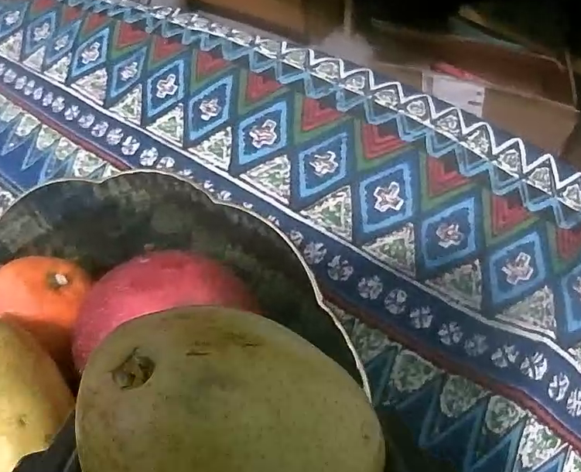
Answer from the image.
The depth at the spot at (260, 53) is 25.9cm.
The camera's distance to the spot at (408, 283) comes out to 20.8cm.
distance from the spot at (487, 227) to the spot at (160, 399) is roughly 18.1cm
